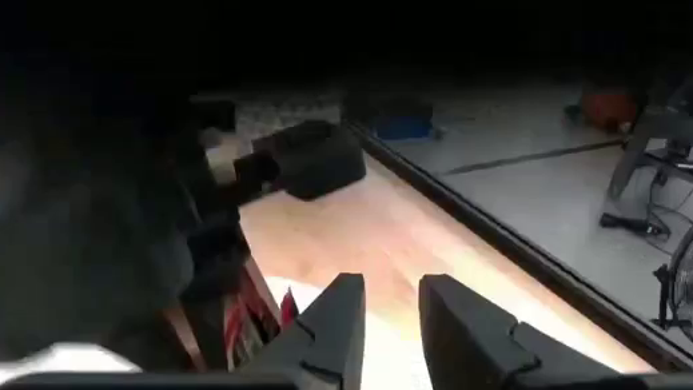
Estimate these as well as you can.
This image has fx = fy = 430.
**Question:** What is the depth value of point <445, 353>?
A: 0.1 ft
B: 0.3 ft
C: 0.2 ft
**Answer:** B

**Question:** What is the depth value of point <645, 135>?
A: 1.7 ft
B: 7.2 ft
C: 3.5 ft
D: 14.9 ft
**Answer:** B

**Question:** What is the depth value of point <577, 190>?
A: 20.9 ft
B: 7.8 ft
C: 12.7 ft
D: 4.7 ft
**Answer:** B

